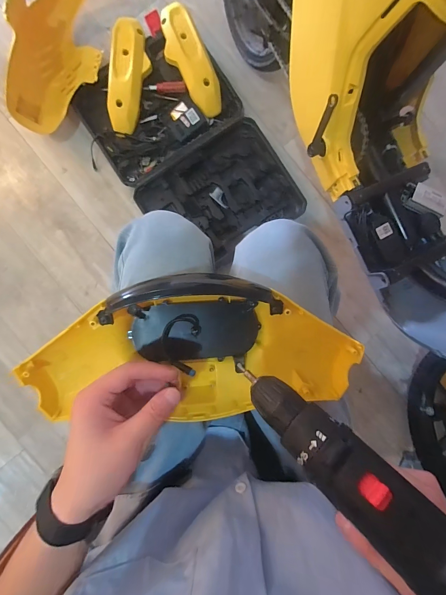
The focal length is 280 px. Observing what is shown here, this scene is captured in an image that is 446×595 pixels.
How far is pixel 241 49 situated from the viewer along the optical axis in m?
0.821

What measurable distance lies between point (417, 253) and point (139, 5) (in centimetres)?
107.1

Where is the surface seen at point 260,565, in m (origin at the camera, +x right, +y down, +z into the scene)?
(0.032, 0.235, 0.249)

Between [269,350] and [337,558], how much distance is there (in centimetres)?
20.4

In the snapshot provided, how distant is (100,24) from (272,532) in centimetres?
124.8

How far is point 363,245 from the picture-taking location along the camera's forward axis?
24.35 inches

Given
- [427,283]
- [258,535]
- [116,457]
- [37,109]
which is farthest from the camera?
[37,109]

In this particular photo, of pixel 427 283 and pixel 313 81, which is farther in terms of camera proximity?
pixel 427 283

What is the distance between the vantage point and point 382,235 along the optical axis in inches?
23.79

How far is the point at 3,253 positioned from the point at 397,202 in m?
1.067

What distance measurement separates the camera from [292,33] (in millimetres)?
542

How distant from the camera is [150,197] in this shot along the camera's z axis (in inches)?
32.83

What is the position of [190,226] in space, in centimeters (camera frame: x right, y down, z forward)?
(-4.5, -9.9, 39.8)

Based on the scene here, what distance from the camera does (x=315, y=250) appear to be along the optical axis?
0.401m

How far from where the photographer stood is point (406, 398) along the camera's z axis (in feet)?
2.888

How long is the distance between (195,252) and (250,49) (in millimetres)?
767

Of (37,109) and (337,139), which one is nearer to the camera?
(337,139)

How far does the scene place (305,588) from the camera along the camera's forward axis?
9.46 inches

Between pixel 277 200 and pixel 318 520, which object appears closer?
pixel 318 520

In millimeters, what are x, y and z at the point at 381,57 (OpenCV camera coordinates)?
(347, -525, 622)

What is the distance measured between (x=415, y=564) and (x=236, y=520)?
0.158 m

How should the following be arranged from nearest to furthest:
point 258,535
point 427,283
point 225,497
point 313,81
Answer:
point 258,535 < point 225,497 < point 313,81 < point 427,283

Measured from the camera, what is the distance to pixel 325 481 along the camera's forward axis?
0.678 feet
